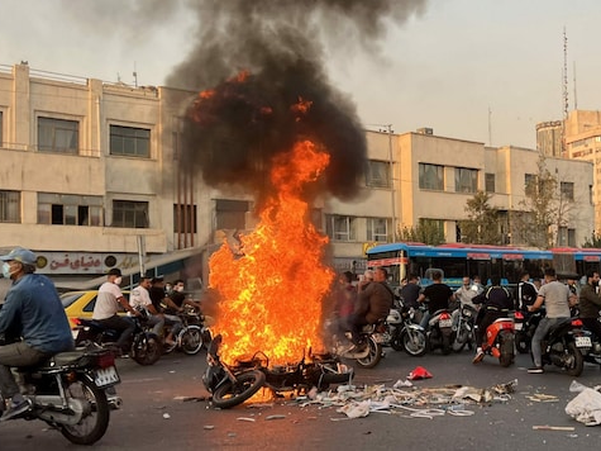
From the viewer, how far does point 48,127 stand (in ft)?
104

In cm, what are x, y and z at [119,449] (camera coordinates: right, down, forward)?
(-160, 198, 622)

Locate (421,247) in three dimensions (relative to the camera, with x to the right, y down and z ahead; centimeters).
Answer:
(464, 85, 2721)

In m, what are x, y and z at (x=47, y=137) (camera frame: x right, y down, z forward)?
(-11.39, -3.96, 31.49)

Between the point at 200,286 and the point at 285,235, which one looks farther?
the point at 200,286

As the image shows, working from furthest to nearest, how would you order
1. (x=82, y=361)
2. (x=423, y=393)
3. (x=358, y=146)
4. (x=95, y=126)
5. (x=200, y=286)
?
(x=95, y=126)
(x=200, y=286)
(x=358, y=146)
(x=423, y=393)
(x=82, y=361)

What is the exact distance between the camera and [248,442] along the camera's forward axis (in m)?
6.33

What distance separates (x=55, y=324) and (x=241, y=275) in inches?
124

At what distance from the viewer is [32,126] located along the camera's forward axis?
101ft

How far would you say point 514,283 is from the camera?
29.9 meters

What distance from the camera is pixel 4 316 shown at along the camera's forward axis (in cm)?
632

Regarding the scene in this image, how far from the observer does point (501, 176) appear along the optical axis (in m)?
47.7

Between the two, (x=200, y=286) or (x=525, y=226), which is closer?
(x=200, y=286)

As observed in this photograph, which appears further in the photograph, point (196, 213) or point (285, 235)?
point (196, 213)

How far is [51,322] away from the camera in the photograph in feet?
20.9

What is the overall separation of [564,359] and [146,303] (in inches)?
290

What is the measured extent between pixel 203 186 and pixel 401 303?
5.70 m

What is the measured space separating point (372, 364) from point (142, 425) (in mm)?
5423

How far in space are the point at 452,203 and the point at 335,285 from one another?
116 ft

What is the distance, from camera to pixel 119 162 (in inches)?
1293

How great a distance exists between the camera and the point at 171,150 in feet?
46.8

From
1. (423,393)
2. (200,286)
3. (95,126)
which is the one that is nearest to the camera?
(423,393)

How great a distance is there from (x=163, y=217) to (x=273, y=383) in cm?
2613
